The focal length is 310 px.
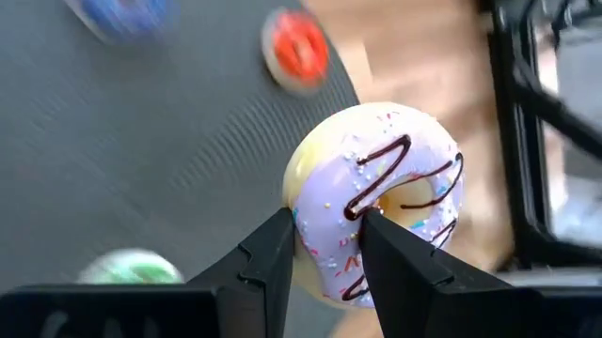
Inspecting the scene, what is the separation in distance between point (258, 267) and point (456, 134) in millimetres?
347

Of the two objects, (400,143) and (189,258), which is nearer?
(400,143)

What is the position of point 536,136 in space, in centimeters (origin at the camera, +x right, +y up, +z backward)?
(31.0, 4.7, -40.0)

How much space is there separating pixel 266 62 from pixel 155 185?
0.372 ft

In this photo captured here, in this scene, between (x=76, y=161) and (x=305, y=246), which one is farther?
(x=76, y=161)

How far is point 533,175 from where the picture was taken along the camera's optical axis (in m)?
0.417

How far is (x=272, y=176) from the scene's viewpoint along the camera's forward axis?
0.229 metres

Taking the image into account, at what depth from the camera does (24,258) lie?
6.14 inches

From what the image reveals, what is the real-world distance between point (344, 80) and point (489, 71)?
23.5 cm

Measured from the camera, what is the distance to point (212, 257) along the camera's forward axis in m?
0.209

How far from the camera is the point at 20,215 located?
0.154 metres

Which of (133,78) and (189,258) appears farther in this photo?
(189,258)

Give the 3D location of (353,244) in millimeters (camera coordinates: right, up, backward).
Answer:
(16, -24, -100)

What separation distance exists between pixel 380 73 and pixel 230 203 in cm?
17.9

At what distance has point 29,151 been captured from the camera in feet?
0.505

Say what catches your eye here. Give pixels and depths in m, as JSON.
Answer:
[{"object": "purple-frosted donut", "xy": [374, 199], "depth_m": 0.100}]

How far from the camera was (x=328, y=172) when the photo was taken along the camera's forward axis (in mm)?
95

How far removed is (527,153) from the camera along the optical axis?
40.1cm
